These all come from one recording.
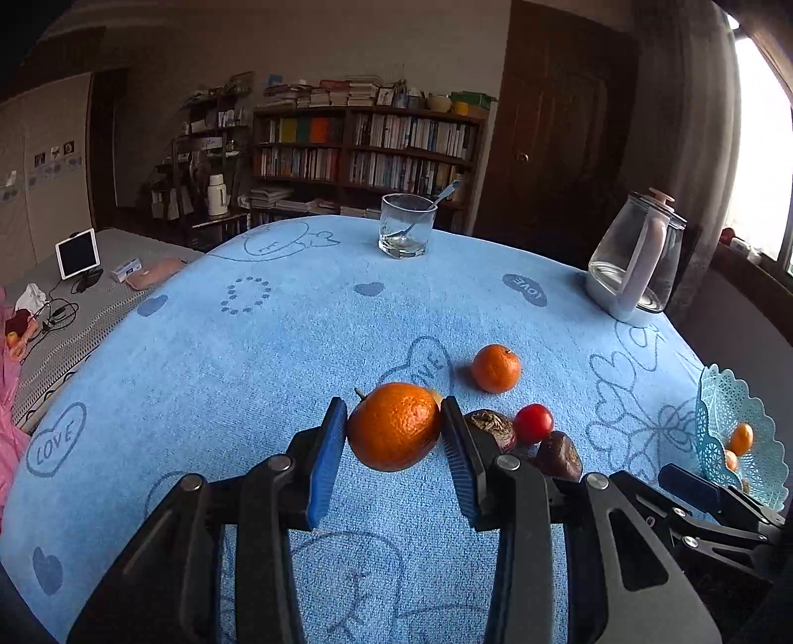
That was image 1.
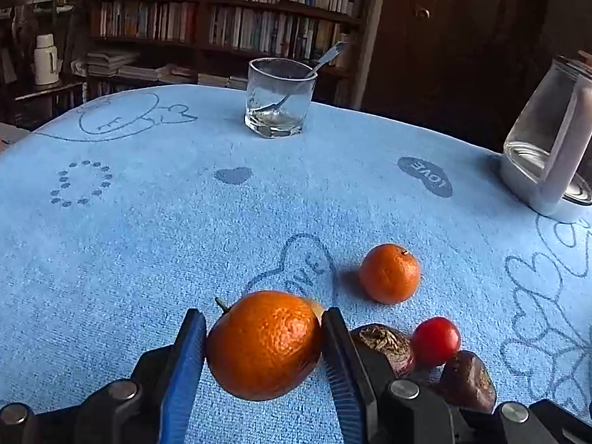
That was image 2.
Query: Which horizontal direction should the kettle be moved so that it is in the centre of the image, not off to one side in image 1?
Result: right
